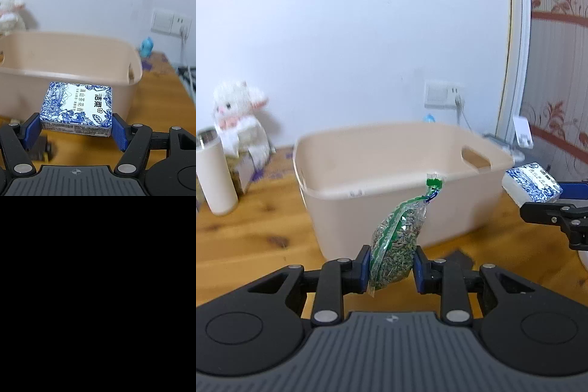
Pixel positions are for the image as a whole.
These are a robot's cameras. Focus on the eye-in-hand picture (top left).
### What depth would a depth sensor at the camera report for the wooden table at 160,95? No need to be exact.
about 415 mm

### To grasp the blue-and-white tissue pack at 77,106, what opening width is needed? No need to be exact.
about 55 mm

